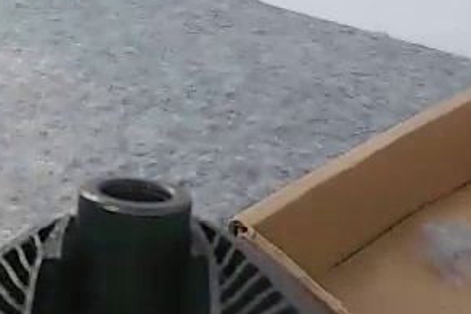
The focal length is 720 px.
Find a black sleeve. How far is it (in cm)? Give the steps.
Location: (126, 295)
Edges: (66, 294), (184, 304)
Span in pixels = sqrt((184 - 66)^2 + (304 - 294)^2) = 118 px
Real span ≈ 2.0 cm
Depth = focal length * real span / span in pixels = 720 * 2.0 / 118 = 12.2 cm
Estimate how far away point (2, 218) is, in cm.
26.9
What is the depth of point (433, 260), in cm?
25.2
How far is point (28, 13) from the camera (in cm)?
46.0
